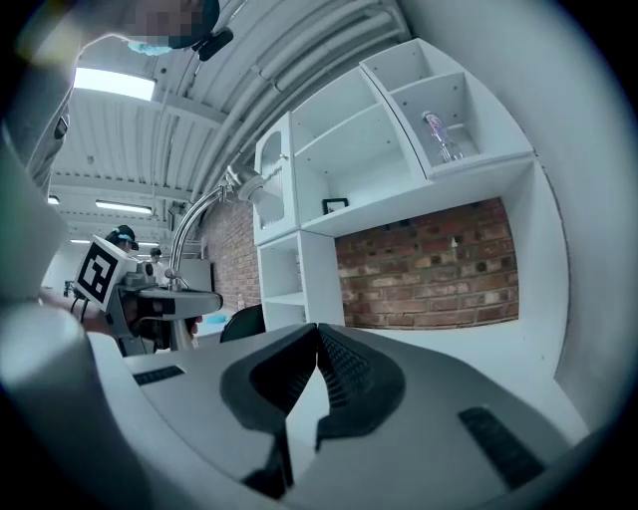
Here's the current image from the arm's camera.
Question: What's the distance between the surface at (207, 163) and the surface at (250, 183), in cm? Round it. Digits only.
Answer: 197

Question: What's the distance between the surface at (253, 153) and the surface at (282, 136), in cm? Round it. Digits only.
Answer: 130

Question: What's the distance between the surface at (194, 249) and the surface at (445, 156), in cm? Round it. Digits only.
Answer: 394

